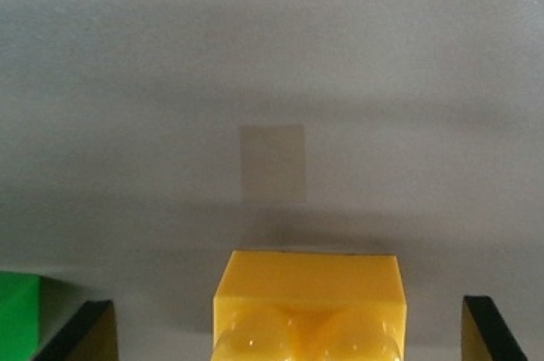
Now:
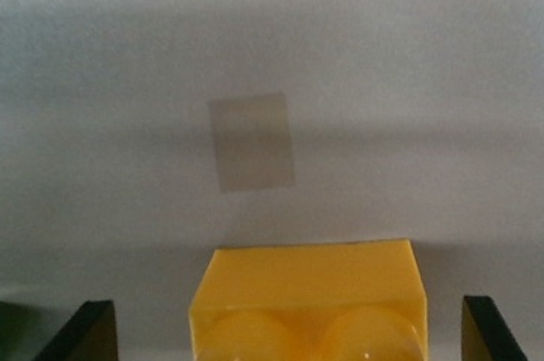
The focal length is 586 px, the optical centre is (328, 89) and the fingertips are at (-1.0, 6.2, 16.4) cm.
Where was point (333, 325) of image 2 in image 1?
[329, 321]
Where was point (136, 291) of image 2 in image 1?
[165, 278]
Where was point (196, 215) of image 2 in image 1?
[221, 219]
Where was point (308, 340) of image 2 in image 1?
[308, 331]
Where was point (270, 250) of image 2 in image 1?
[279, 254]
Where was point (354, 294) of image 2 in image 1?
[348, 297]
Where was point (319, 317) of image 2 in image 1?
[318, 313]
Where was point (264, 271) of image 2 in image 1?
[274, 272]
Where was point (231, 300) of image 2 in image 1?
[247, 293]
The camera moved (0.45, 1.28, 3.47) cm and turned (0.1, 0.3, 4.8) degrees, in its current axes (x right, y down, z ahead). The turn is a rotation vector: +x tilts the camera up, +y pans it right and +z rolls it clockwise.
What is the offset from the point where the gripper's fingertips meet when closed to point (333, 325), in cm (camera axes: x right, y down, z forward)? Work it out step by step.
In image 1: (329, 321)
Lens distortion: small, but the parallax is too slight for a reliable depth
Depth by eye ≈ 15.5 cm
Right of the camera = (x − centre x) × depth / focal length = (333 − 328) × 15.5 / 586 = 0.1 cm
Down from the camera = (y − centre y) × depth / focal length = (325 − 89) × 15.5 / 586 = 6.2 cm
From the fingertips = (right, down, depth) − fingertips = (0.1, 6.2, 15.5) − (-1.0, 6.2, 16.4) = (1.1, 0.0, -0.9) cm
Is that point where the fingertips would close? yes
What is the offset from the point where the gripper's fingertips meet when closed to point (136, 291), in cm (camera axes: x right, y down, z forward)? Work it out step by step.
In image 1: (165, 278)
Lens distortion: small
With the camera's turn undone = (165, 278) rotated by (-0.1, -0.3, -4.8) degrees = (178, 293)
Parallax in x = 178 − 136 = 42 px
Pixels from centre = 178 − 328 = -150 px
Depth = (focal length × move right − pixels from centre × move ahead) / parallax = (586 × 0.45 − (-150) × 3.47) / 42 = (263.7 − (-520.5)) / 42 = 784.2 / 42 = 18.7 cm
Right of the camera = (x − centre x) × depth / focal length = (136 − 328) × 18.7 / 586 = -6.1 cm
Down from the camera = (y − centre y) × depth / focal length = (291 − 89) × 18.7 / 586 = 6.4 cm
From the fingertips = (right, down, depth) − fingertips = (-6.1, 6.4, 18.7) − (-1.0, 6.2, 16.4) = (-5.1, 0.2, 2.3) cm
Is that point where the fingertips would close? no
